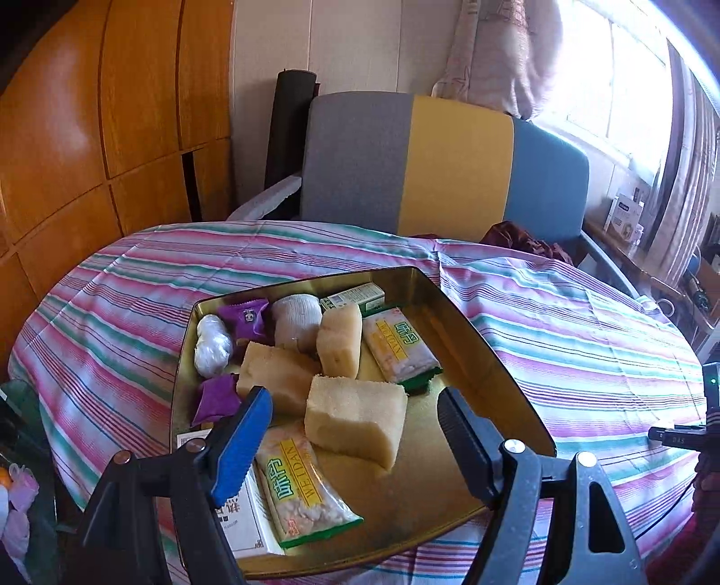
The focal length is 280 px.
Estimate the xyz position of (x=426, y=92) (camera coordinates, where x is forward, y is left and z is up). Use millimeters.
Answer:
(867, -311, 945)

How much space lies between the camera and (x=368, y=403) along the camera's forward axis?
19.6 centimetres

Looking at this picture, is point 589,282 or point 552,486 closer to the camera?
point 552,486

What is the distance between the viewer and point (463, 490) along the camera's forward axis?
0.186 m

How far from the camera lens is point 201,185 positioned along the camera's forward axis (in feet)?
3.263

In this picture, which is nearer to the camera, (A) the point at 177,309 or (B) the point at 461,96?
(A) the point at 177,309

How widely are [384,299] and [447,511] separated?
260 millimetres

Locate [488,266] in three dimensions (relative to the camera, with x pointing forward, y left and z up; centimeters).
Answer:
(44.6, -24.0, 8.5)

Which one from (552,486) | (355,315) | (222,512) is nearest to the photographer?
(552,486)

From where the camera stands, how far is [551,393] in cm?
26.0

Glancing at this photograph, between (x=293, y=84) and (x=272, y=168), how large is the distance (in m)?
0.391

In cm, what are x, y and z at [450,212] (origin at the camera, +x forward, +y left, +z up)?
(89.7, -34.5, 36.1)

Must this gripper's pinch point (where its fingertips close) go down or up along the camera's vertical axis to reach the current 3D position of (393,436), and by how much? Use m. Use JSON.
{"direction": "down", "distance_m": 0.055}

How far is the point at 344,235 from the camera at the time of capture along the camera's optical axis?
502mm

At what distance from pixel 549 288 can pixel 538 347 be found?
19.0 centimetres

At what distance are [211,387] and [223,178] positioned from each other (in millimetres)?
1292

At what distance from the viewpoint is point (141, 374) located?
25.5 cm

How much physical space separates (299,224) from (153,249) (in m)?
0.341

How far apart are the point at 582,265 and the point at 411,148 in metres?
1.102

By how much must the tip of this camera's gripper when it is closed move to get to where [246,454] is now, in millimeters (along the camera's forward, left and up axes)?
(-48, 37, -14)

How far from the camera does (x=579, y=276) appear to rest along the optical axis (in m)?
0.465

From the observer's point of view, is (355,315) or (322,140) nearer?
(355,315)

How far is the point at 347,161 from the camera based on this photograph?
0.891 metres

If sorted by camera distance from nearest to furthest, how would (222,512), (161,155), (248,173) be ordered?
(222,512) → (161,155) → (248,173)

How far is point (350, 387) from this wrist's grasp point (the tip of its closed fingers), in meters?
0.076

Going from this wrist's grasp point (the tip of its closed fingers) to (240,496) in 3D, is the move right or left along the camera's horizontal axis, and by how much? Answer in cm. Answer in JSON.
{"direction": "left", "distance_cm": 7.1}

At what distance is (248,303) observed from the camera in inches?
11.64
